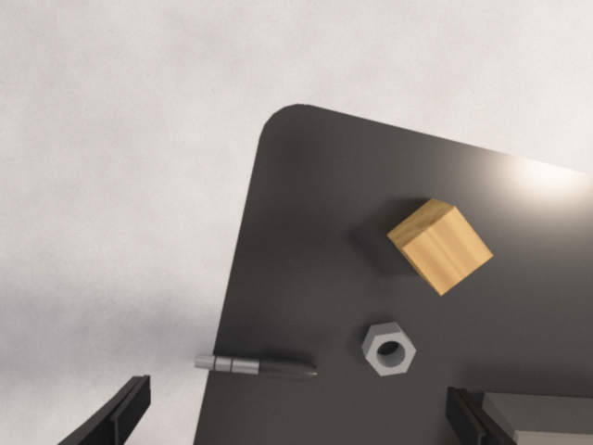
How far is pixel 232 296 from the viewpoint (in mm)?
173

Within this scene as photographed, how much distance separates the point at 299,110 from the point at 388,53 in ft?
0.138

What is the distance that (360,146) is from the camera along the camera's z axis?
0.161m

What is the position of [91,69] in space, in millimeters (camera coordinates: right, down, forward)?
(-83, -62, 155)

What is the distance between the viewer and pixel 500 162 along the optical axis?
0.531ft

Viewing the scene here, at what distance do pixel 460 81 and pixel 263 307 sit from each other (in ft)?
0.417

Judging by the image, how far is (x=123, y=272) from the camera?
0.171 m

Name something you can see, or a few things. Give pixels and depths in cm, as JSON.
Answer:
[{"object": "nut", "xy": [394, 359], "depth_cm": 17.3}, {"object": "plug", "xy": [257, 366], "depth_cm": 17.1}, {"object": "cube", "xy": [440, 245], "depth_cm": 14.3}]

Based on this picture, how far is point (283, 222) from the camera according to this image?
16.6cm

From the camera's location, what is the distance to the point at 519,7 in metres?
0.151

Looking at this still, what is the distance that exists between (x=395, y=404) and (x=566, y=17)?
0.594 ft

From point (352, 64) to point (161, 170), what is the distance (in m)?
0.090

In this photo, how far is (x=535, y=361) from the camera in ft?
0.587

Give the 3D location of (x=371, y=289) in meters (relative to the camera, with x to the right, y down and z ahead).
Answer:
(0.034, 0.030, 0.172)

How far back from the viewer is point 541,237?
0.168 m
